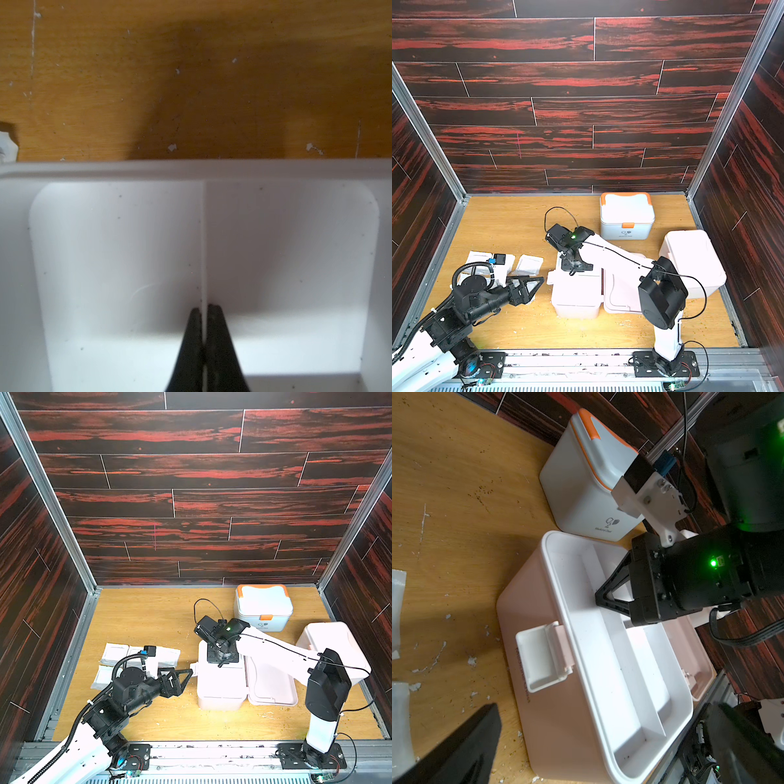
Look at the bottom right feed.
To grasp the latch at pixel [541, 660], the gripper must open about 3.8 cm.
